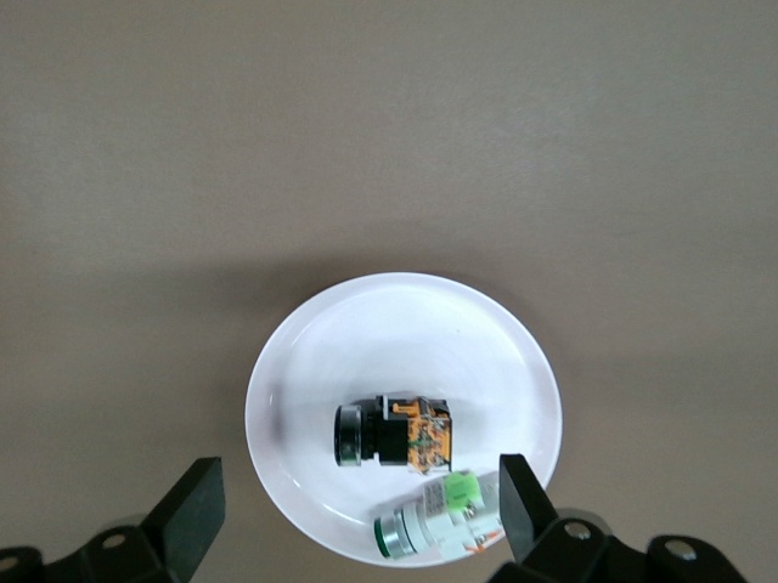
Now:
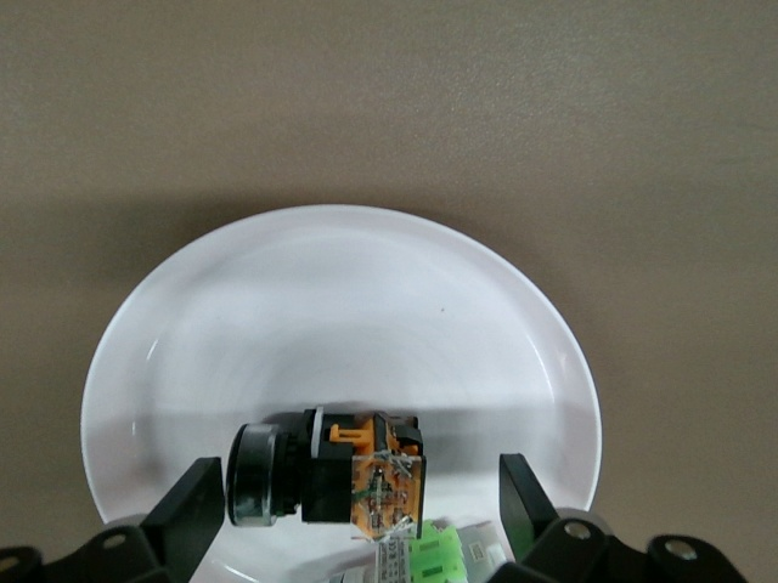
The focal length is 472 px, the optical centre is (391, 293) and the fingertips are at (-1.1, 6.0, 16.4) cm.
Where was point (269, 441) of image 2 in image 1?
[357, 415]
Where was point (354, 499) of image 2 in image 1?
[409, 446]
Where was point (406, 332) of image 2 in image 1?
[436, 345]
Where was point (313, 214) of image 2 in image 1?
[377, 278]
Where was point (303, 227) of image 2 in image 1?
[372, 285]
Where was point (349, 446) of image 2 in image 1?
[405, 414]
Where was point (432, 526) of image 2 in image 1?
[459, 474]
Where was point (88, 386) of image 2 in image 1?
[249, 386]
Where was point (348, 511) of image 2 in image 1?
[406, 454]
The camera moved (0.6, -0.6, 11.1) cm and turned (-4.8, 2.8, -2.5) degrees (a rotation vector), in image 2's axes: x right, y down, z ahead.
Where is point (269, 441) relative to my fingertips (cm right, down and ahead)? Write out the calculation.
Same point in image 1: (357, 415)
Lens distortion: small
With the camera's turn undone = (357, 415) rotated by (4.8, -2.8, 2.5) degrees = (330, 372)
Parallax in y = 372 − 441 = -69 px
Pixels from centre = 372 − 293 = 79 px
Depth = (focal length × move down − pixels from centre × move ahead) / parallax = (472 × (-0.6) − 79 × 11.1) / (-69) = (-283.2 − 876.9) / (-69) = -1160.1 / (-69) = 16.8 cm
Right of the camera = (x − centre x) × depth / focal length = (269 − 391) × 16.8 / 472 = -4.3 cm
Down from the camera = (y − centre y) × depth / focal length = (441 − 293) × 16.8 / 472 = 5.3 cm
From the fingertips = (right, down, depth) − fingertips = (-4.3, 5.3, 16.8) − (-1.1, 6.0, 16.4) = (-3.2, -0.7, 0.4) cm
Is that point where the fingertips would close? maybe
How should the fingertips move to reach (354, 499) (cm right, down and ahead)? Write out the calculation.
Same point in image 1: (409, 446)
Lens distortion: small
With the camera's turn undone = (409, 446) rotated by (4.8, -2.8, 2.5) degrees = (380, 403)
Parallax in y = 403 − 499 = -96 px
Pixels from centre = 403 − 293 = 110 px
Depth = (focal length × move down − pixels from centre × move ahead) / parallax = (472 × (-0.6) − 110 × 11.1) / (-96) = (-283.2 − 1221) / (-96) = -1504.2 / (-96) = 15.7 cm
Right of the camera = (x − centre x) × depth / focal length = (354 − 391) × 15.7 / 472 = -1.2 cm
Down from the camera = (y − centre y) × depth / focal length = (499 − 293) × 15.7 / 472 = 6.9 cm
From the fingertips = (right, down, depth) − fingertips = (-1.2, 6.9, 15.7) − (-1.1, 6.0, 16.4) = (-0.1, 0.9, -0.7) cm
Is that point where the fingertips would close? yes
